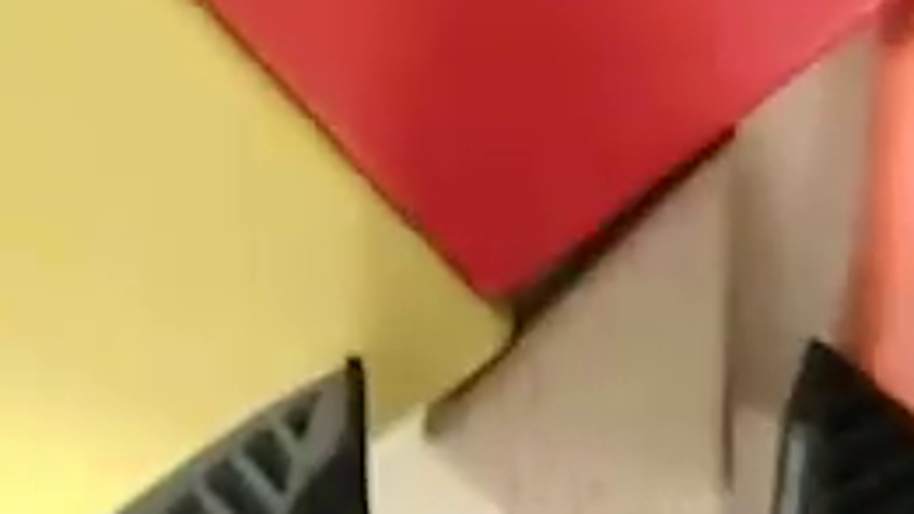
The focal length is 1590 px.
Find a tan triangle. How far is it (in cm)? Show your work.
Pixel: (590, 431)
Edges: (432, 421), (723, 419)
Apparent size = sqrt((723 - 432)^2 + (421 - 419)^2) = 291 px
Physical size: about 2.3 cm
Depth = focal length * physical size / apparent size = 1590 * 2.3 / 291 = 12.6 cm
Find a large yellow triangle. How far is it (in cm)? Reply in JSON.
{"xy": [131, 246], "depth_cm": 11.5}
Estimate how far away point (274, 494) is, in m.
0.11
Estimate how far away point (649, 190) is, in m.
0.11
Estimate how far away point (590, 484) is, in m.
0.12
